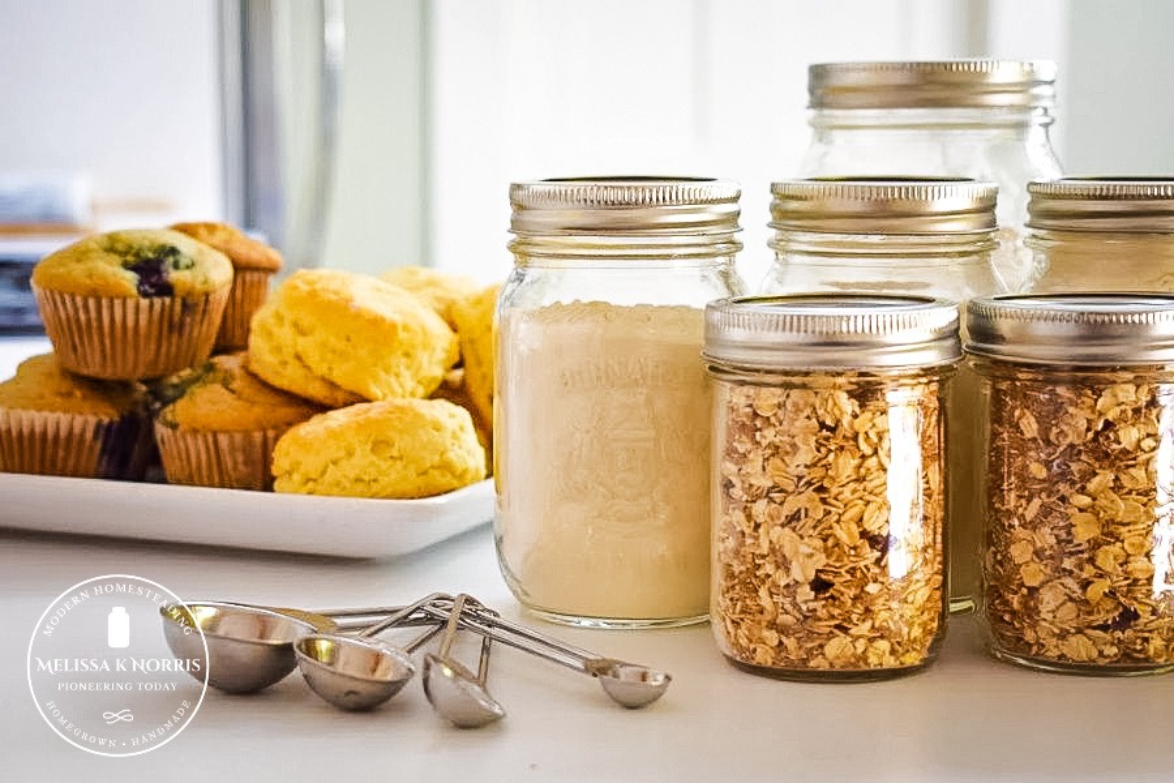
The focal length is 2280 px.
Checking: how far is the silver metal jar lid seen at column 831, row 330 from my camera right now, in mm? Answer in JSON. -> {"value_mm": 618}
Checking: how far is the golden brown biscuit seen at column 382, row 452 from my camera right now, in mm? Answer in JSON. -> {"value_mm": 776}
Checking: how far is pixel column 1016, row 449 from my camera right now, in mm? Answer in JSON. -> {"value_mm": 640}
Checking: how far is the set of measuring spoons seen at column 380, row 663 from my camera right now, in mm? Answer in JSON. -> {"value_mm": 614}
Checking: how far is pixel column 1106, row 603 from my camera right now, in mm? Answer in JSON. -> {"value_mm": 633}
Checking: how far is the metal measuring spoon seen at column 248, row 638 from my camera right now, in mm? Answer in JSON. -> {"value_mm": 626}
